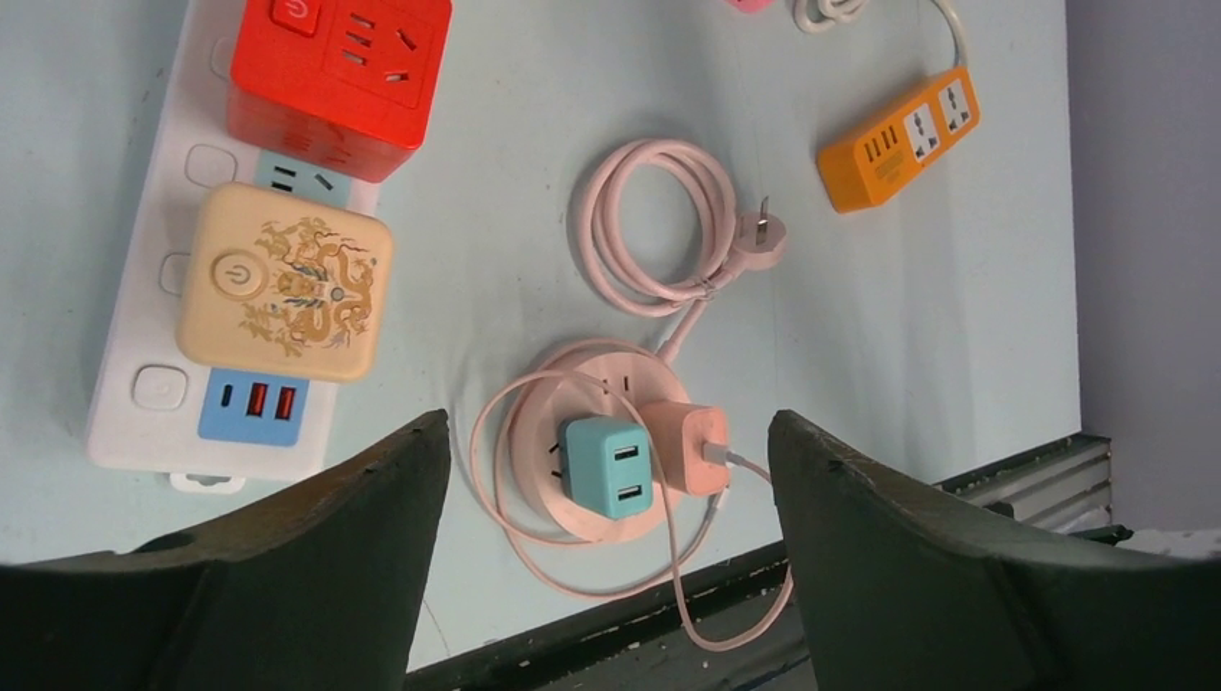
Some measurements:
To grab the orange power strip from the side while staying clear of the teal adapter, approach from its right or left side, camera's view? Answer in JSON.
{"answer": "right"}

Suppose the orange power strip and the teal adapter were aligned directly in front of the lens, one behind the other. Which would be hidden, the teal adapter or the orange power strip? Answer in JSON.
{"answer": "the orange power strip"}

Rotate the picture 90 degrees clockwise. Does the teal adapter end up below or above the orange power strip? Answer in JSON.
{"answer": "above"}

With one ping from a sonar on the camera, would it pick up the echo off the orange power strip after the one off the teal adapter? Answer in JSON.
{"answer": "yes"}

